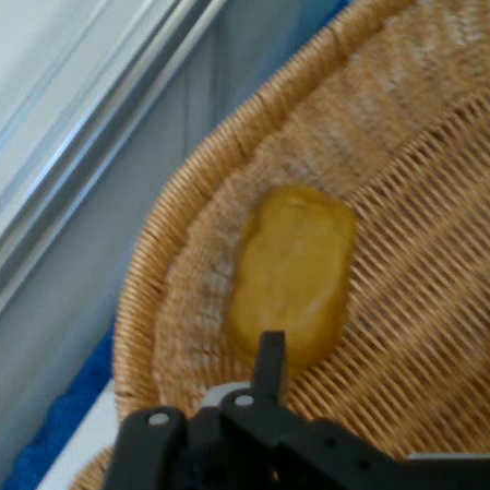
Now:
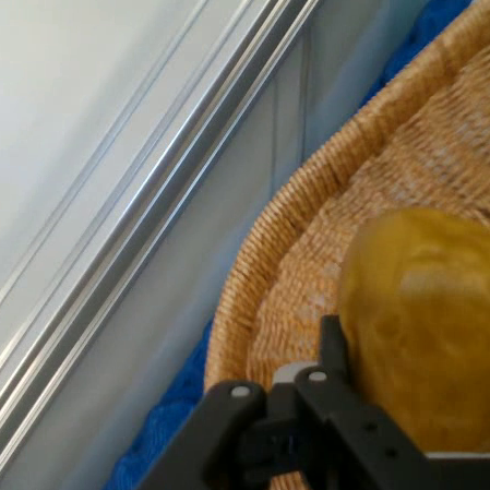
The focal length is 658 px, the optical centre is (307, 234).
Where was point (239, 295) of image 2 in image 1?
[149, 256]
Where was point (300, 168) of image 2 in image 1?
[207, 137]
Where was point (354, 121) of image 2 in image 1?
[256, 95]
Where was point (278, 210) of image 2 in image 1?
[187, 176]
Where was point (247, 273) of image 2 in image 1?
[156, 235]
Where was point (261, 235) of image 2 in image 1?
[171, 199]
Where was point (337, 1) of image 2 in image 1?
[247, 2]
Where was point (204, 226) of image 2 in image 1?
[113, 215]
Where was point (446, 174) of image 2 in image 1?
[342, 153]
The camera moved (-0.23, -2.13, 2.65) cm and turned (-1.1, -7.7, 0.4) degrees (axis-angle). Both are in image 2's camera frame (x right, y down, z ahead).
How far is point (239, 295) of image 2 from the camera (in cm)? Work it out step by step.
In image 1: (149, 256)
Lens distortion: small
Corrected for the turn = (149, 256) rotated by (1.1, 7.7, -0.4) degrees = (240, 244)
Shift in y = 244 - 295 = -51 px
Pixels from centre = 244 - 234 = 10 px
Depth = (focal length * move down - pixels from centre * move ahead) / shift = (658 * (-2.13) - 10 * 2.65) / (-51) = (-1401.54 - 26.5) / (-51) = -1428.04 / (-51) = 28.0 cm
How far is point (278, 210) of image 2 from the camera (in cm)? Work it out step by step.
In image 1: (187, 176)
Lens distortion: small
Corrected for the turn = (187, 176) rotated by (1.1, 7.7, -0.4) degrees = (276, 165)
Shift in y = 165 - 210 = -45 px
Pixels from centre = 165 - 234 = -69 px
Depth = (focal length * move down - pixels from centre * move ahead) / shift = (658 * (-2.13) - (-69) * 2.65) / (-45) = (-1401.54 - (-182.85)) / (-45) = -1218.69 / (-45) = 27.1 cm
